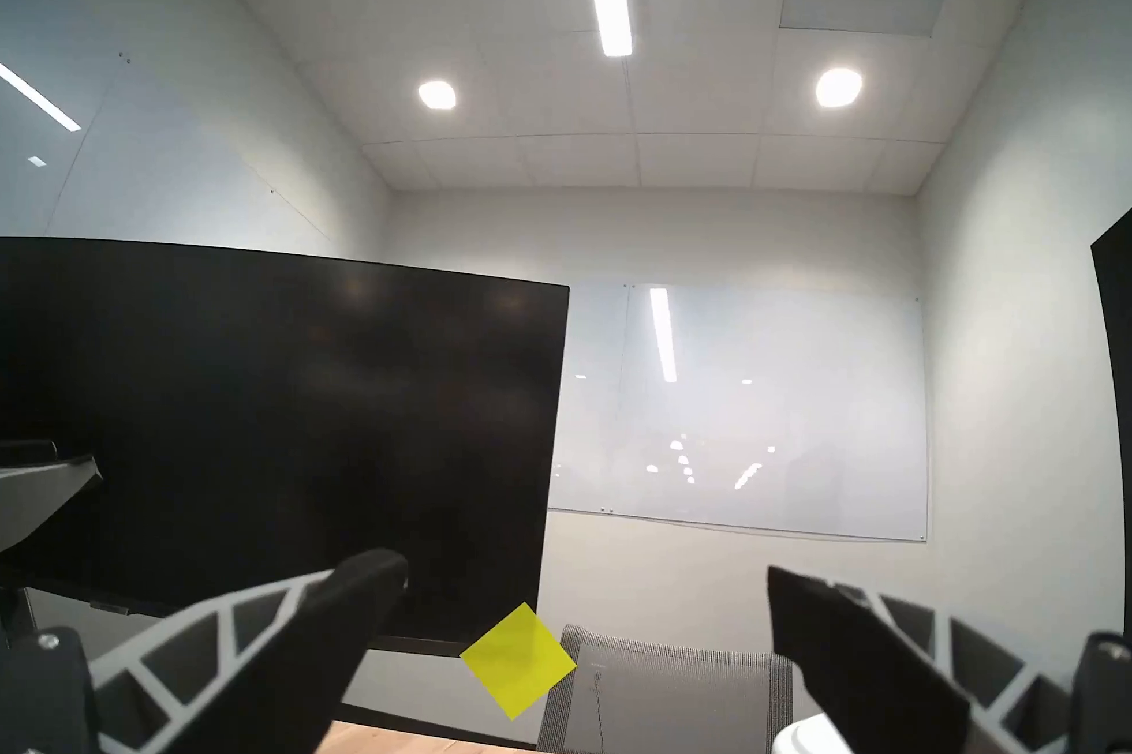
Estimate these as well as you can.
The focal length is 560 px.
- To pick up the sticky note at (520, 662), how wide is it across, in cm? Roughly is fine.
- Around 8 cm across.
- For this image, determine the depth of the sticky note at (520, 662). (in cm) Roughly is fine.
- Approximately 50 cm.
